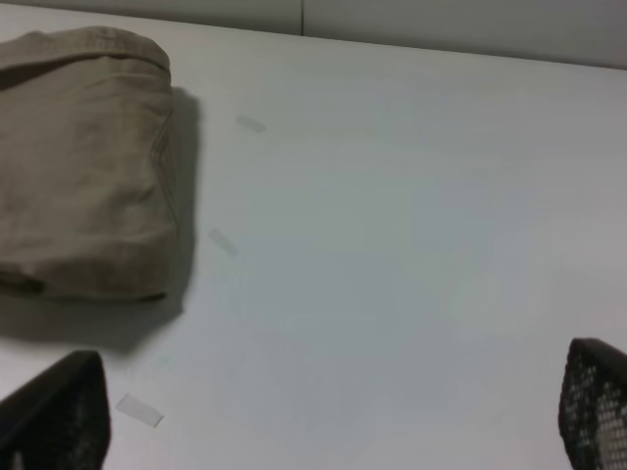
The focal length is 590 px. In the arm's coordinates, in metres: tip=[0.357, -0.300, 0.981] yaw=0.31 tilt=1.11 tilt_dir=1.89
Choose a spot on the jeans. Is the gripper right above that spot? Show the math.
Jeans: pixel (83, 166)
Where the gripper would land: below the picture
Error right in the picture ≈ -0.167 m
Error up in the picture ≈ 0.257 m
Picture right, in the arm's axes = (cos(yaw), sin(yaw)) = (cos(0.31), sin(0.31)) = (0.952, 0.305)
Picture up, in the arm's axes = (-sin(yaw), cos(yaw)) = (-0.305, 0.952)
Move = error right · picture right + error up · picture up = -0.167 · (0.952, 0.305) + 0.257 · (-0.305, 0.952) = (-0.237, 0.194) m
Goal = tip + move = (0.357, -0.300) + (-0.237, 0.194) = (0.120, -0.106) m
Distance to move = √((-0.237)² + 0.194²) = 0.306 m
Lined up (within 0.02 m)? 0.306 ≥ 0.02, so no
